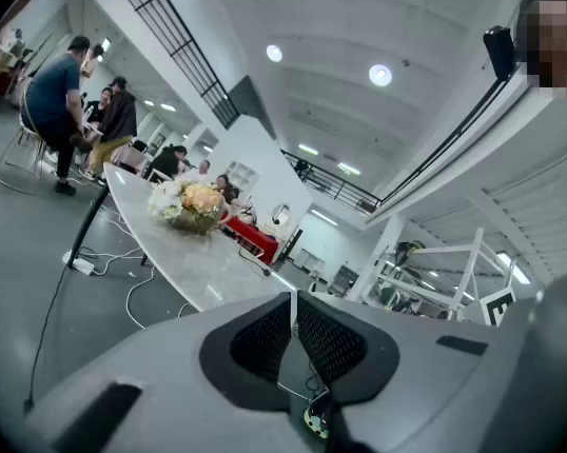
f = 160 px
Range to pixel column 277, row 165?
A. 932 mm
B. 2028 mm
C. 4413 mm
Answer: C.
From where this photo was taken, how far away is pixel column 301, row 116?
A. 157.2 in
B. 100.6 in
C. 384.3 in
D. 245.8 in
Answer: D.
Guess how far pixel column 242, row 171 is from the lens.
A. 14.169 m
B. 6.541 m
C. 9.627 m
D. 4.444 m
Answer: D.
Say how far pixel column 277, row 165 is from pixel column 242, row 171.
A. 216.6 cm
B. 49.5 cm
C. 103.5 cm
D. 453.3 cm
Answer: C.
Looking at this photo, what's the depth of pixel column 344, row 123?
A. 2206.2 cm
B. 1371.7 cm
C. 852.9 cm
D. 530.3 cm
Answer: D.
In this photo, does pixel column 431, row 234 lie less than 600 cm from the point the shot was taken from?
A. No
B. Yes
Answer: B.
